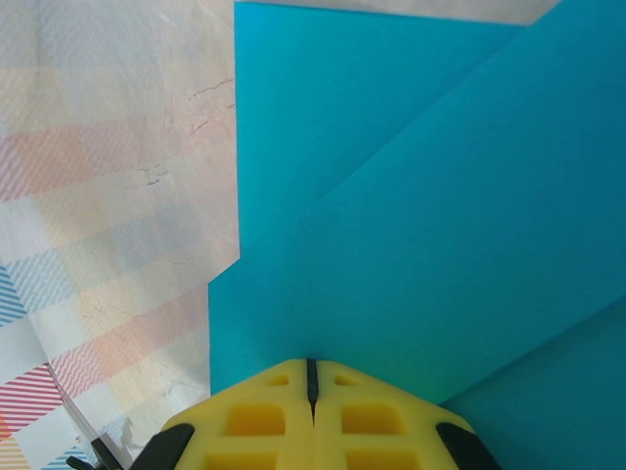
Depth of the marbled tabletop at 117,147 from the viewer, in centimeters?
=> 12.7
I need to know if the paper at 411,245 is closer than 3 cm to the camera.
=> No
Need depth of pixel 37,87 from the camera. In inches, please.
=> 6.3
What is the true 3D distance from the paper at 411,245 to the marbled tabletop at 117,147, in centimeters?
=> 10.7
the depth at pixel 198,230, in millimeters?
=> 110
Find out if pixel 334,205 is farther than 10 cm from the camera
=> No
